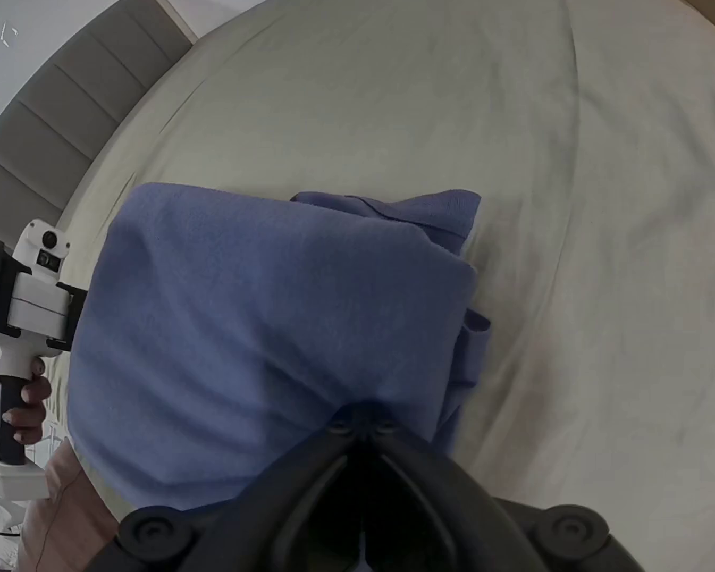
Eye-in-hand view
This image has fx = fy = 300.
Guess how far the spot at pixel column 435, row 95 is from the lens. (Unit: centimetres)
Depth: 16.4 cm.
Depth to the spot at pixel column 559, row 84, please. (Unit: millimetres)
136 mm from the camera.
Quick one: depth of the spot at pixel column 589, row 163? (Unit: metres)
0.113 m.
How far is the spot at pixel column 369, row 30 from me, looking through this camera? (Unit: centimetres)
The depth is 24.0 cm.
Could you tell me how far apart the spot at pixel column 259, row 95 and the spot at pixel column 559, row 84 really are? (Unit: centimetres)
About 26.2 cm apart.
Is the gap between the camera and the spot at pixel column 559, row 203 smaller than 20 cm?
yes
